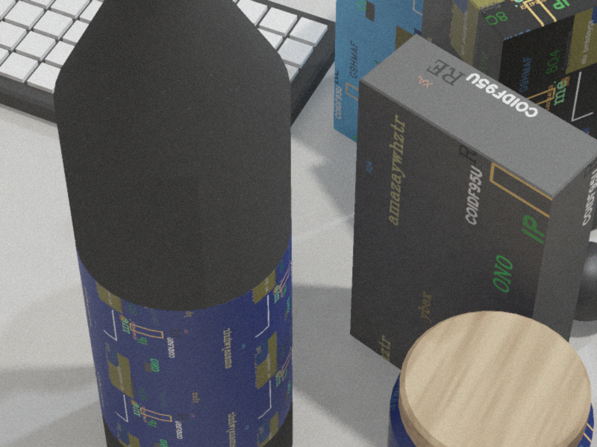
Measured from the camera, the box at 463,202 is 72.4 centimeters away.
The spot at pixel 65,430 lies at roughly 82.3 centimeters from the camera.
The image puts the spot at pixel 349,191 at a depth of 92.2 centimeters.
